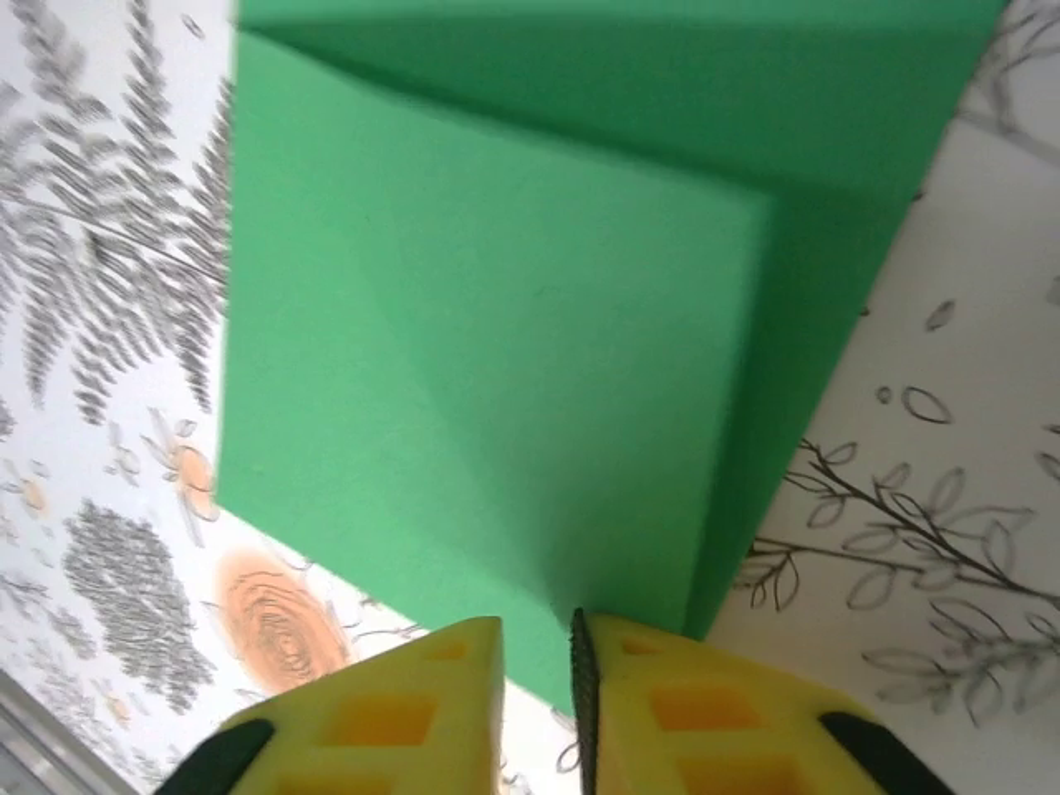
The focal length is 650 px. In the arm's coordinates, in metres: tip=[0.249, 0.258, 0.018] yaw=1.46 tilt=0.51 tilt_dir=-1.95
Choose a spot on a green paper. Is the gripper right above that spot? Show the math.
Green paper: at (557, 255)
Spot straight below the gripper: (559, 621)
Gap right in the image ≈ 0.001 m
Gap up in the image ≈ 0.054 m
Image right, in the arm's axes = (cos(yaw), sin(yaw)) = (cos(1.46), sin(1.46)) = (0.111, 0.994)
Image up, in the arm's axes = (-sin(yaw), cos(yaw)) = (-0.994, 0.111)
Move = gap right · image right + gap up · image up = 0.001 · (0.111, 0.994) + 0.054 · (-0.994, 0.111) = (-0.054, 0.007) m
Target = tip + move = (0.249, 0.258) + (-0.054, 0.007) = (0.195, 0.265) m
Length of the move = √((-0.054)² + 0.007²) = 0.054 m
Lined up (within 0.02 m)? 0.054 ≥ 0.02, so no
